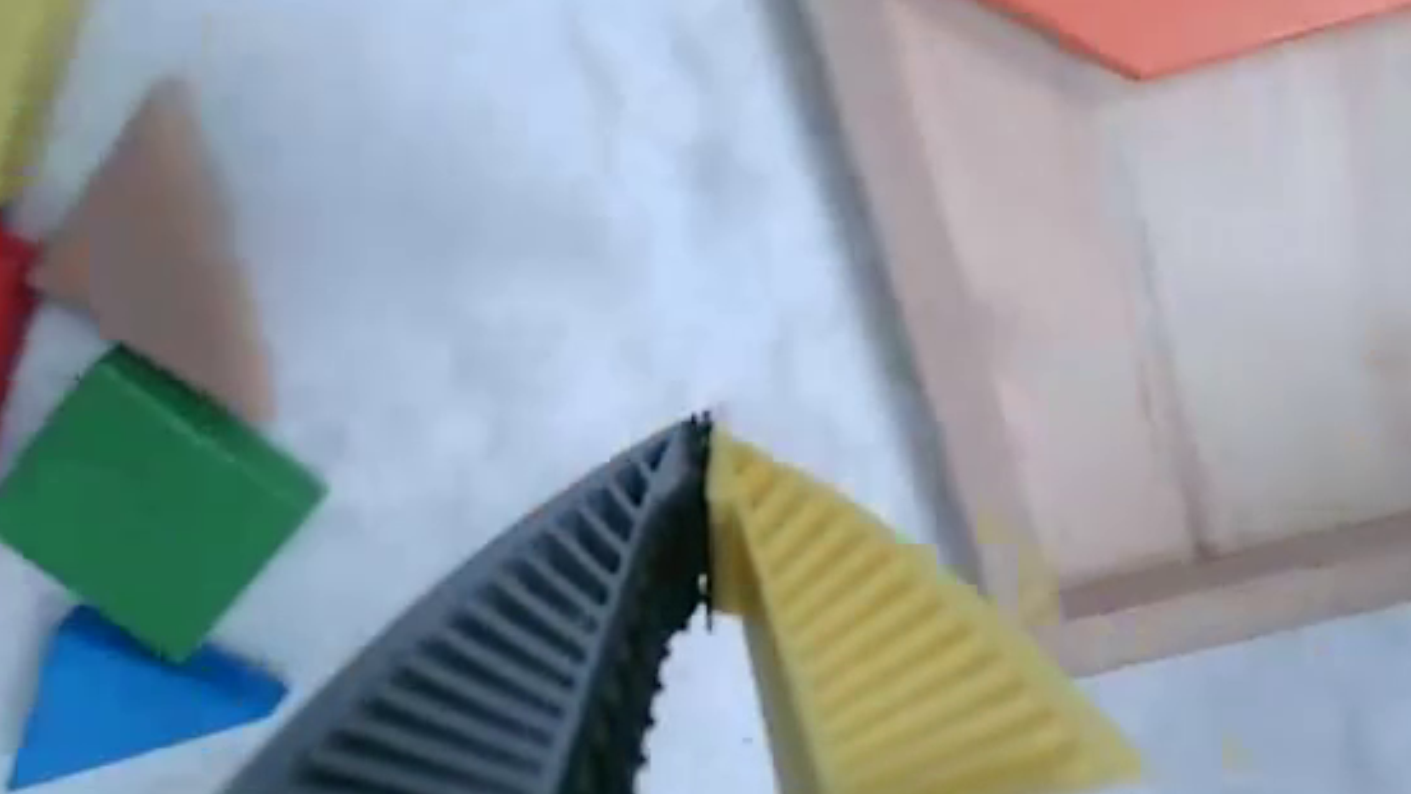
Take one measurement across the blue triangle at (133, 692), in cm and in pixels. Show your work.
Actual span: about 2.1 cm
Edges: (114, 627), (150, 749)
Span in pixels = sqrt((150 - 114)^2 + (749 - 627)^2) = 127 px
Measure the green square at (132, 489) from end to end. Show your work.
Actual span: about 3.6 cm
Edges: (44, 426), (254, 576)
Span in pixels = sqrt((254 - 44)^2 + (576 - 426)^2) = 258 px
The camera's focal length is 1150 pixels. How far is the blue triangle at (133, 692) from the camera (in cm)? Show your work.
Distance from the camera = focal length * actual span / span in pixels = 1150 * 2.1 / 127 = 19.0 cm
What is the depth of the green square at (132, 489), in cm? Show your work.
Distance from the camera = focal length * actual span / span in pixels = 1150 * 3.6 / 258 = 16.0 cm
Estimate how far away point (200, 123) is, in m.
0.158
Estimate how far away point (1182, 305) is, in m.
0.166
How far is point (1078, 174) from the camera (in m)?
0.160
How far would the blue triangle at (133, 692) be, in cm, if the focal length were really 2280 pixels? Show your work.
Distance from the camera = focal length * actual span / span in pixels = 2280 * 2.1 / 127 = 37.7 cm
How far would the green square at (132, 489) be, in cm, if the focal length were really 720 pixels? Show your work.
Distance from the camera = focal length * actual span / span in pixels = 720 * 3.6 / 258 = 10.0 cm
